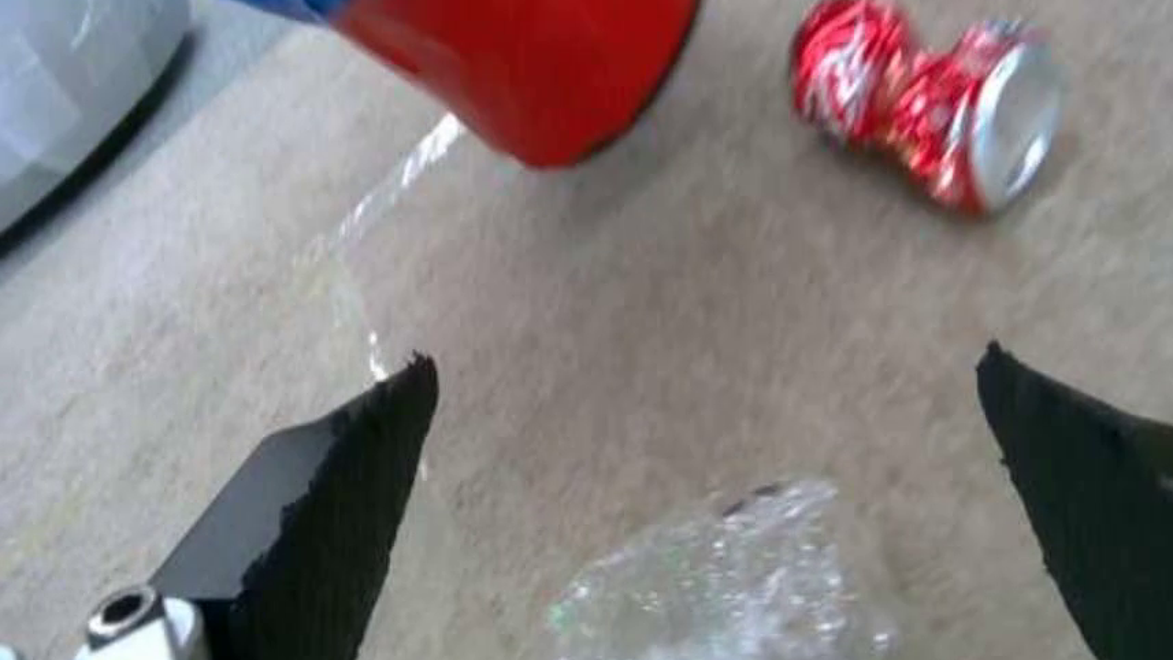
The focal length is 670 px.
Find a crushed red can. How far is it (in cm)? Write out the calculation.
Location: (969, 112)
Endpoints: (792, 79), (1055, 129)
Size in pixels = sqrt((1055 - 792)^2 + (129 - 79)^2) = 268 px
True size ≈ 13.2 cm
Depth = focal length * true size / size in pixels = 670 * 13.2 / 268 = 33.0 cm
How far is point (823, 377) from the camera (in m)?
0.311
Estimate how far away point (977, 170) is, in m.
0.308
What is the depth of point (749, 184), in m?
0.391
